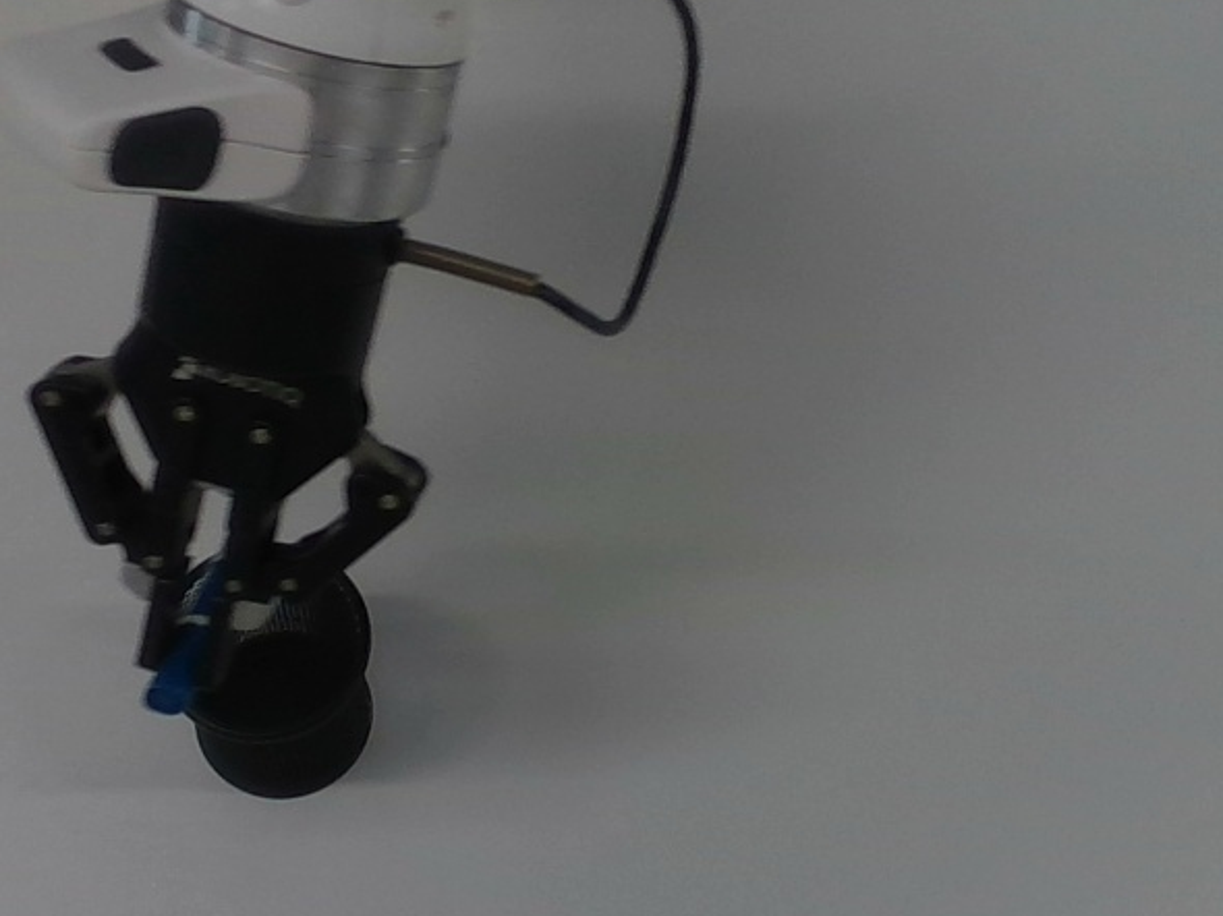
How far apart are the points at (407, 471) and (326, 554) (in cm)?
3.7
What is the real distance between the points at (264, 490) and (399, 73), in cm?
14.4
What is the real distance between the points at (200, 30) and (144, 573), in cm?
19.0
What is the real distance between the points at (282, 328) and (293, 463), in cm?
5.7
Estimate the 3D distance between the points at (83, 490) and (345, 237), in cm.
12.9
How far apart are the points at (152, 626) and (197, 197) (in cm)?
15.4
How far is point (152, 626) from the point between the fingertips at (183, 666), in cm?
2.4
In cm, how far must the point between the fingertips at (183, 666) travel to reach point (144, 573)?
4.0
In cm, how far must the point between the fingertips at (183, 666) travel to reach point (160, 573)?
4.3
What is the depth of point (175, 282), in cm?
54.7
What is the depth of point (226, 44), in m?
0.507
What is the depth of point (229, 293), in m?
0.541
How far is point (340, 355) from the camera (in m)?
0.562
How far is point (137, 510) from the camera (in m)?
0.616
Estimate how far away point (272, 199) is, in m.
0.534
